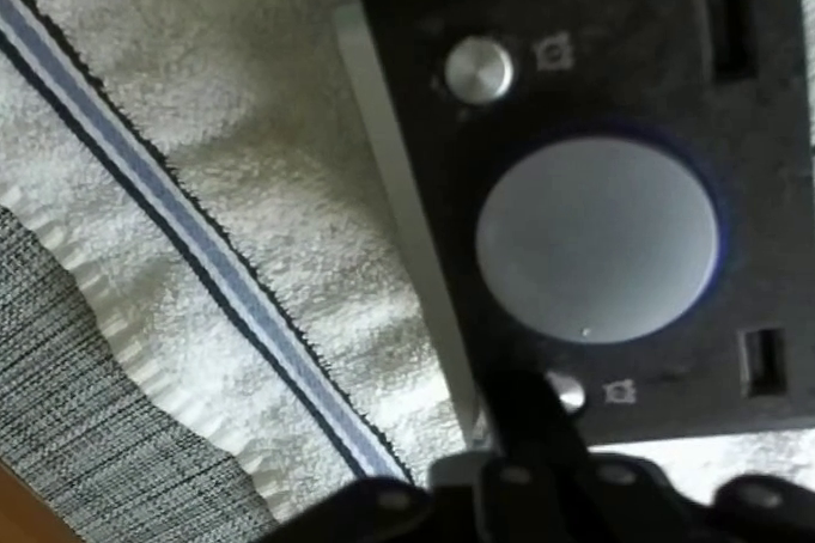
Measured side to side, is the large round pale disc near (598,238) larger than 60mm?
no

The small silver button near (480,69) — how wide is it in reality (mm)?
11mm

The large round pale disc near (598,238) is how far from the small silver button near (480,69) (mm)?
33mm

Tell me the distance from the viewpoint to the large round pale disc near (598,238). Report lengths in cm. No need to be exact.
14cm

